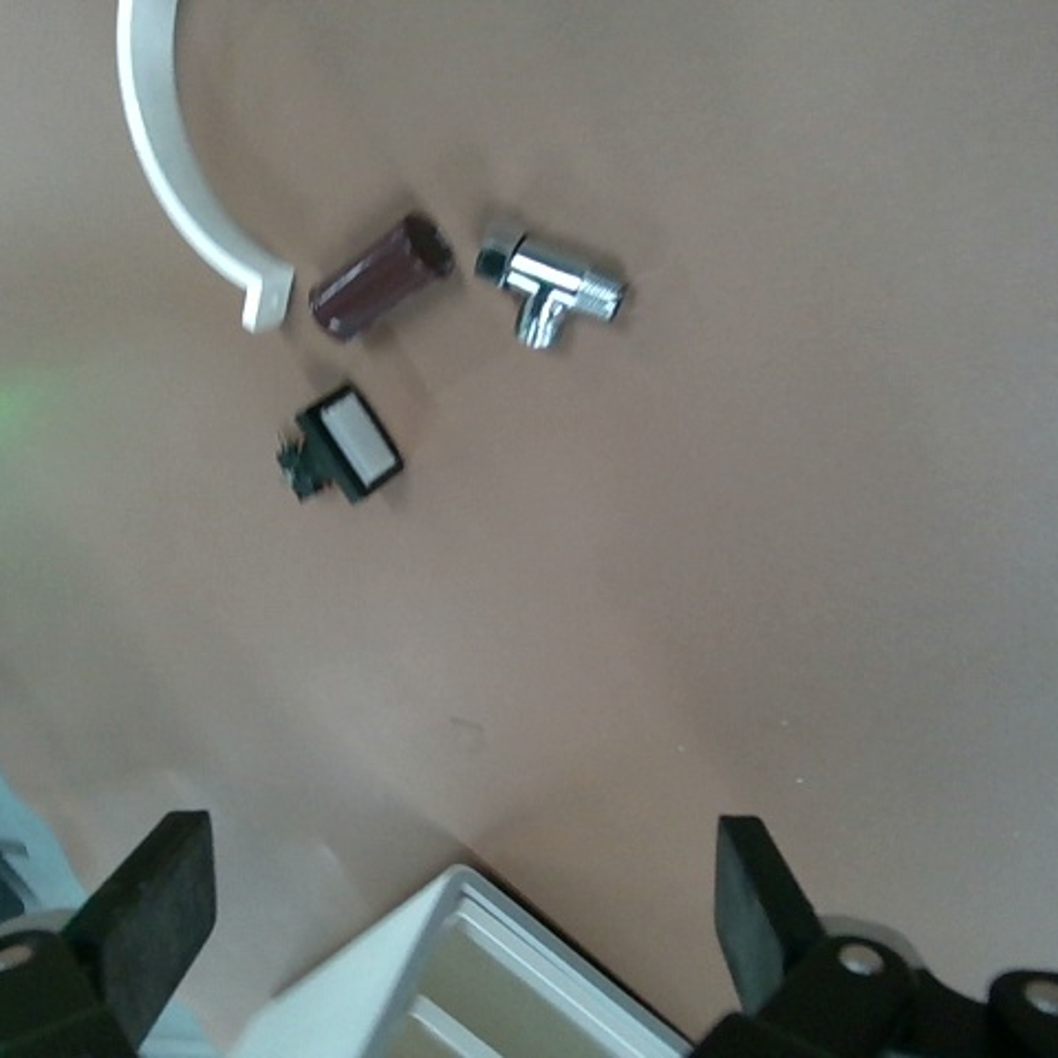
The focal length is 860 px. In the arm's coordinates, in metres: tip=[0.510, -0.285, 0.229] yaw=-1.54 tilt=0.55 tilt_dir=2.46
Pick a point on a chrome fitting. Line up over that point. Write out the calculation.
Chrome fitting: pixel (552, 283)
Spot straight below the gripper: (700, 436)
Error right in the picture: about -0.059 m
Error up in the picture: about 0.063 m
Picture right, in the arm's axes = (cos(yaw), sin(yaw)) = (cos(-1.54), sin(-1.54)) = (0.031, -1.000)
Picture up, in the arm's axes = (-sin(yaw), cos(yaw)) = (1.000, 0.031)
Move = error right * picture right + error up * picture up = -0.059 * (0.031, -1.000) + 0.063 * (1.000, 0.031) = (0.061, 0.061) m
Target = tip + move = (0.510, -0.285) + (0.061, 0.061) = (0.571, -0.224) m
Length of the move = sqrt(0.061^2 + 0.061^2) = 0.086 m
Lined up before moving (within 0.02 m)? 0.086 >= 0.02, so no
